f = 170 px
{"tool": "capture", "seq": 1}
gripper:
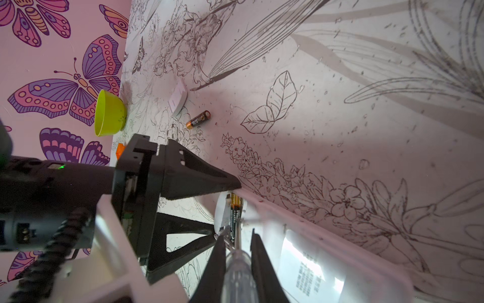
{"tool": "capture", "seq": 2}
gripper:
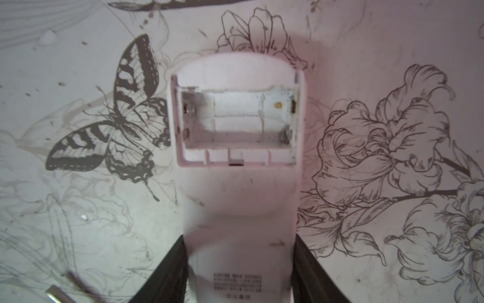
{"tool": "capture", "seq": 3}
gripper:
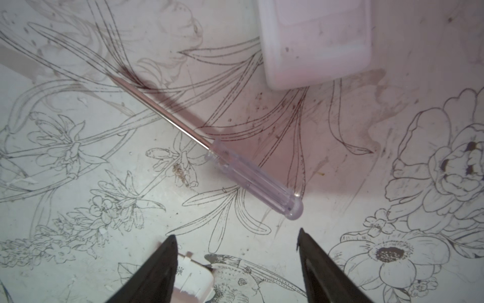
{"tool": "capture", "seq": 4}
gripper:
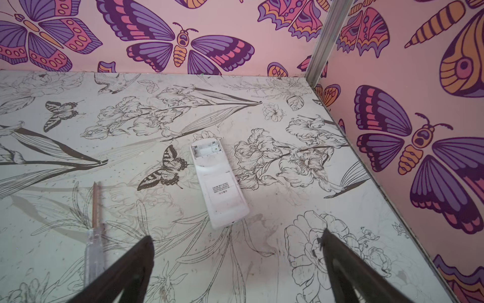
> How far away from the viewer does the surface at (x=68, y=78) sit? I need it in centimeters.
41.8 centimeters.
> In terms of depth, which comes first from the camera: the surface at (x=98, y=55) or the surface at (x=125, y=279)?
The surface at (x=125, y=279).
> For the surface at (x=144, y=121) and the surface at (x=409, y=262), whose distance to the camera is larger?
The surface at (x=144, y=121).
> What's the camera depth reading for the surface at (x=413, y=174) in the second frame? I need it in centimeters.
11.6 centimeters.
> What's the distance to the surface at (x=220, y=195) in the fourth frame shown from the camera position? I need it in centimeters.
24.7 centimeters.
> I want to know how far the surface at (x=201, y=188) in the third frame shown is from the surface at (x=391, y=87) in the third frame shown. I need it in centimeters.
14.0 centimeters.
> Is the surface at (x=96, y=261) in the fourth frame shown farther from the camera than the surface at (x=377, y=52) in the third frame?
Yes.
